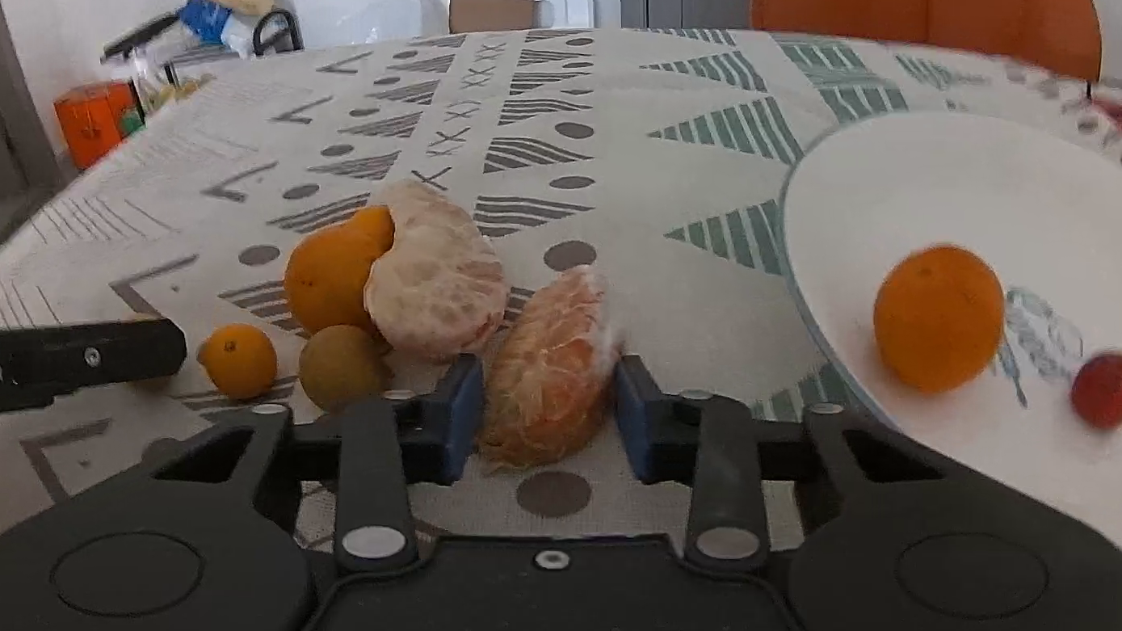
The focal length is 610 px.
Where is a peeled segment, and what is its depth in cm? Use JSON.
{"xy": [439, 291], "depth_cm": 17.0}
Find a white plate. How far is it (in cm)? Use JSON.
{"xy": [860, 211], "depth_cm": 19.1}
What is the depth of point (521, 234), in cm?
22.9
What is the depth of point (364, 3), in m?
1.64
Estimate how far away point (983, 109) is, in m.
0.29
